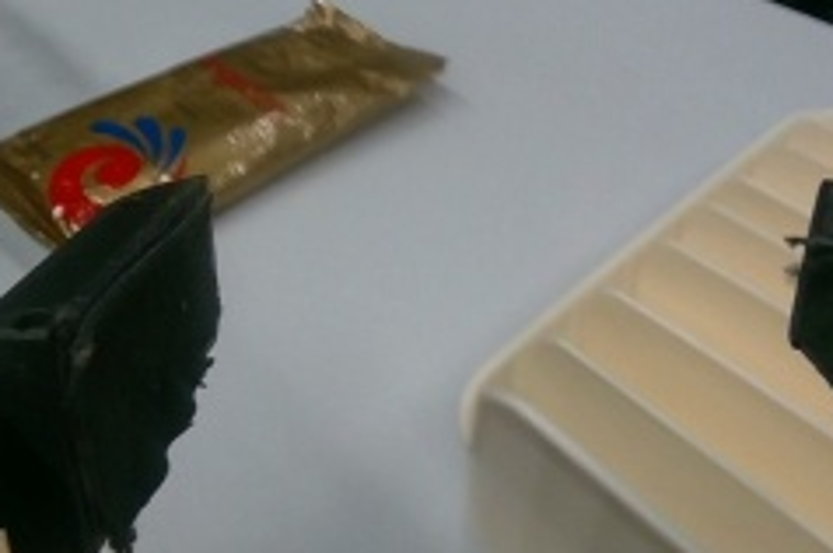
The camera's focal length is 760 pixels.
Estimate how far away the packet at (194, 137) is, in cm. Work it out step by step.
Real span ≈ 19.3 cm
Opposite edges: (11, 216), (407, 46)
Span in pixels = √((407 − 11)² + (216 − 46)²) = 431 px
Distance = focal length × real span ÷ span in pixels = 760 × 19.3 ÷ 431 = 34.0 cm
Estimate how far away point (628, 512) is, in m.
0.14
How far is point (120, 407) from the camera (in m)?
0.07
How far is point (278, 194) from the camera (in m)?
0.32
